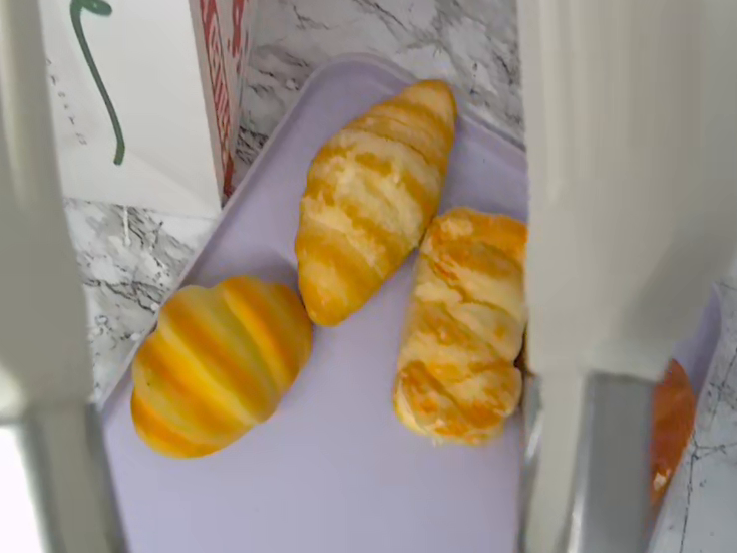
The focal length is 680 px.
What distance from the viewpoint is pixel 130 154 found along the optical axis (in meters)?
0.316

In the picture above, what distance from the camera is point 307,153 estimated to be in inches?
14.79

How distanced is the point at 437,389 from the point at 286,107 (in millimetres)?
175

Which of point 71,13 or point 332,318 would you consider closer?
point 71,13

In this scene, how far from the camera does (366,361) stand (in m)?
0.352

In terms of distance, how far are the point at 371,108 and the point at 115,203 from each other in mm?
149

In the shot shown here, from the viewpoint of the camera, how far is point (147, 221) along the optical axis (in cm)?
35.3

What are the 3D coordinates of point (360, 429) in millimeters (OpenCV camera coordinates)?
(-5, 72, 342)

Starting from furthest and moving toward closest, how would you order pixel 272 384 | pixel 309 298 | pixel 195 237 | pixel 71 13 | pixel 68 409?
1. pixel 195 237
2. pixel 309 298
3. pixel 272 384
4. pixel 71 13
5. pixel 68 409

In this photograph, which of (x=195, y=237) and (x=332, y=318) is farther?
(x=195, y=237)

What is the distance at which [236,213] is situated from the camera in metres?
0.360

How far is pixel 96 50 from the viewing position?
0.243m

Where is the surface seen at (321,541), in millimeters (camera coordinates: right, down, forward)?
(-24, 120, 325)

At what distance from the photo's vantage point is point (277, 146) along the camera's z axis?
1.223ft

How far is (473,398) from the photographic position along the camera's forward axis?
313 millimetres

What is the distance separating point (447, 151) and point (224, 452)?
18.5 cm

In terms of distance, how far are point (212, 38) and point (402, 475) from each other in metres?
0.212

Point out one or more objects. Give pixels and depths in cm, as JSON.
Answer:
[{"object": "striped croissant", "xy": [220, 366], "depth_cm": 28.9}]
